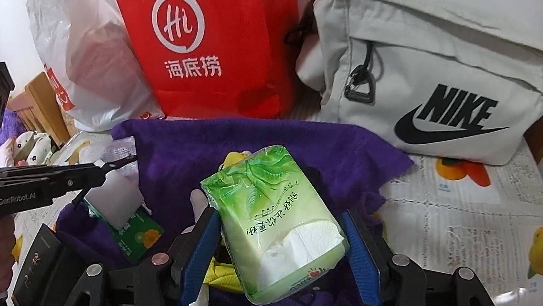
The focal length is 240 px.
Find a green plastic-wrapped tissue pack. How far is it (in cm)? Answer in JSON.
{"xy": [271, 221], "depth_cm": 10.7}
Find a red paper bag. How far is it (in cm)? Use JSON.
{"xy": [213, 16], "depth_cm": 22.4}
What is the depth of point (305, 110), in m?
0.33
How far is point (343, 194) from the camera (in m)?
0.21
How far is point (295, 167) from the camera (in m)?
0.13
